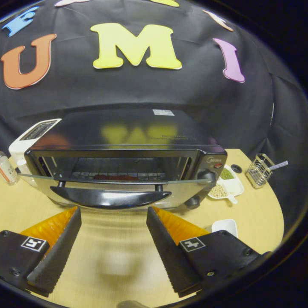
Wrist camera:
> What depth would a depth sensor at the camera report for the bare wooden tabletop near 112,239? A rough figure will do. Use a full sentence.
The estimated depth of the bare wooden tabletop near 112,239 from the camera is 9 inches.
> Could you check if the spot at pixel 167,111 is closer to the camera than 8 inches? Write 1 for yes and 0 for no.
0
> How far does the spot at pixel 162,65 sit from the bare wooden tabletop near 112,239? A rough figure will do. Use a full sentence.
The actual distance between the bare wooden tabletop near 112,239 and the spot at pixel 162,65 is close to 26 inches.
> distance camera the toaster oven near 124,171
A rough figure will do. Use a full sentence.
The camera sees the toaster oven near 124,171 at a depth of 13 inches.
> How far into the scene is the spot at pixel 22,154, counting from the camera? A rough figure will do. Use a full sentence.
The spot at pixel 22,154 is at a depth of 8 inches.
